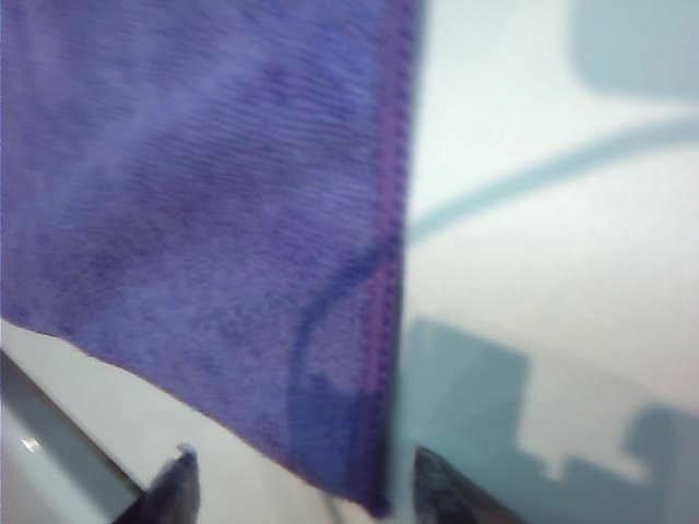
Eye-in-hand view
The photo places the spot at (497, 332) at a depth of 8.5 cm.
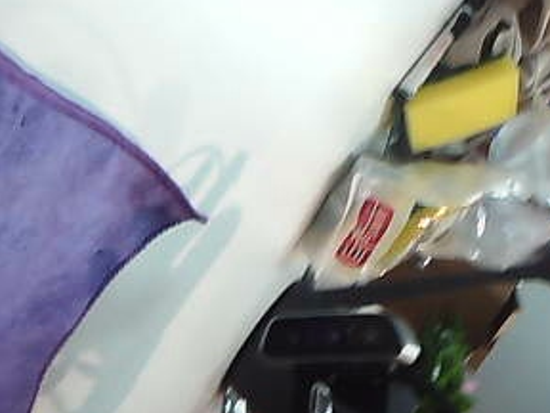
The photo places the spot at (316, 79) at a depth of 51.1 cm.
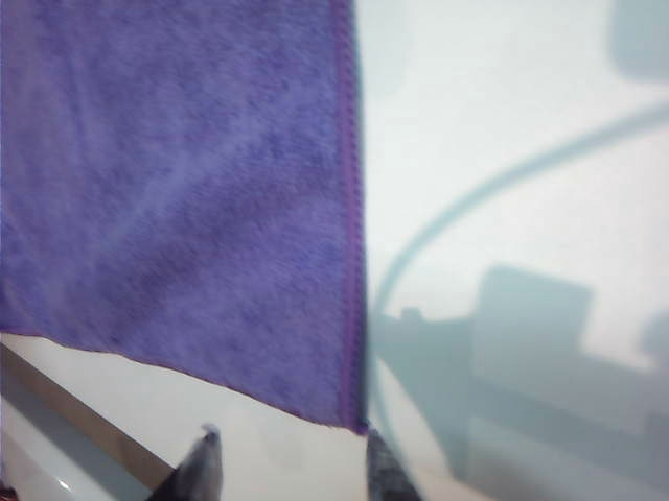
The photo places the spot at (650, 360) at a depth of 9.9 cm.
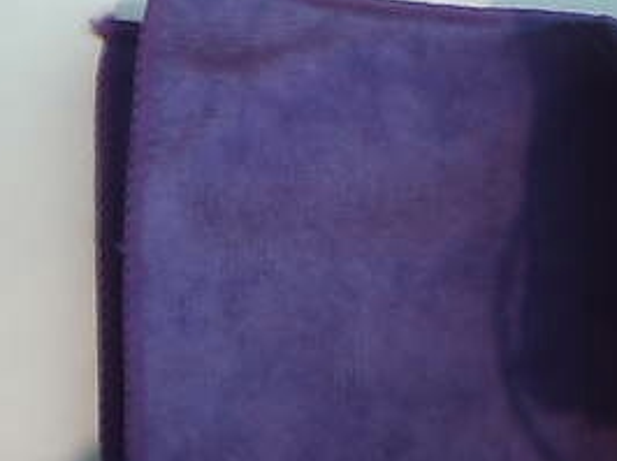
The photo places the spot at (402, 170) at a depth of 27.1 cm.
